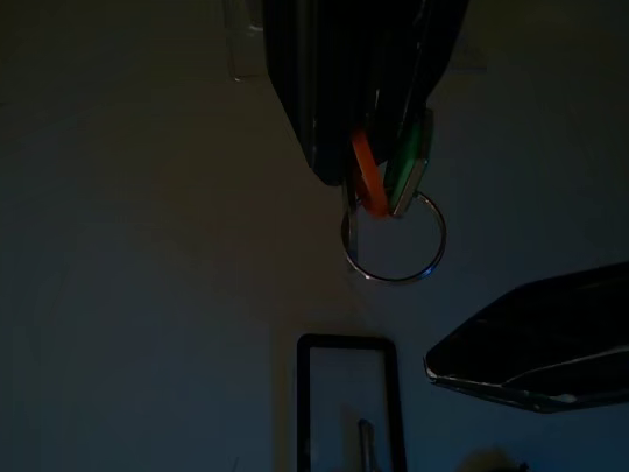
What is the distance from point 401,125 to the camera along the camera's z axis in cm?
8.1

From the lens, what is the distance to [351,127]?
7.9 cm

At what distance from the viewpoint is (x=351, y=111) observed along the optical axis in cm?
7.7

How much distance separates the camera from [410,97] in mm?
76
